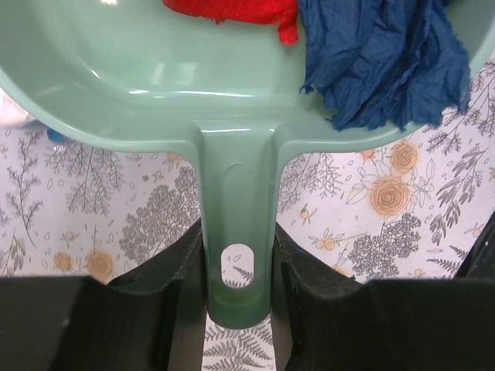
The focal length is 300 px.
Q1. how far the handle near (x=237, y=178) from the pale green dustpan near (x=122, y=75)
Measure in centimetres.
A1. 6 centimetres

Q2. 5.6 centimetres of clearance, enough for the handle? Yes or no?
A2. yes

